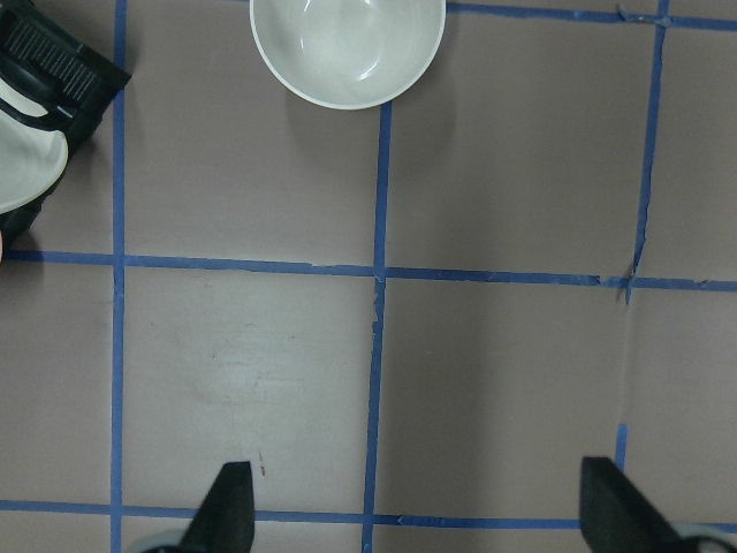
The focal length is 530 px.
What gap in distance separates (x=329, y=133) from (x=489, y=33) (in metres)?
0.168

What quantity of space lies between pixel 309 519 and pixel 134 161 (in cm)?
37.0

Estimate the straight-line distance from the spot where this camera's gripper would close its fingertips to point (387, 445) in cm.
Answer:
36.2

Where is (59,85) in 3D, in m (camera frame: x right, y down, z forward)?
(-0.267, -0.165, 0.454)

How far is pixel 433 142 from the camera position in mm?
484

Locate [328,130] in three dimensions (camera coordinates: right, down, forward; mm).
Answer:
(-39, -133, 481)

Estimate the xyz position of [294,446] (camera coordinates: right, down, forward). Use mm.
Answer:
(-73, 159, 506)

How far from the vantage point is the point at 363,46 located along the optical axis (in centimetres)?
46.5

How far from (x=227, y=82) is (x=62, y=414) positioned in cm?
34.2

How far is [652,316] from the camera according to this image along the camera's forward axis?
0.502 metres

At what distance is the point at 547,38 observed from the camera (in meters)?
0.478

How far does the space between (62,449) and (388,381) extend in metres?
0.313

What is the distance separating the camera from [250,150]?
0.481 meters

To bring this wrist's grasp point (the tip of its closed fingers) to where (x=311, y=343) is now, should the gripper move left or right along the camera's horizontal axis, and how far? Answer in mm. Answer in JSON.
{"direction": "left", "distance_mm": 68}

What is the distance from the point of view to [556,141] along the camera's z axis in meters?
0.486

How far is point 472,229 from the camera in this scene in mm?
491

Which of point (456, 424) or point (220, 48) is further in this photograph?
point (456, 424)

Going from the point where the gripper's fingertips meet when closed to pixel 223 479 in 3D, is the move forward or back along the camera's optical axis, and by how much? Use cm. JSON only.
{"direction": "back", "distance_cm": 2.7}

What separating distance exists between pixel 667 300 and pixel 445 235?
0.717 feet

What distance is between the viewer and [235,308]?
49.3 cm

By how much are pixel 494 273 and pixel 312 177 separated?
18.9 cm

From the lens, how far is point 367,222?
48.9 centimetres

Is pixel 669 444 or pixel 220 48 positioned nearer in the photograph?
pixel 220 48

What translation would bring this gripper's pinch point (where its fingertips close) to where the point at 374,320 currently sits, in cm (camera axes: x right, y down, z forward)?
(-0.9, -1.8, 33.7)
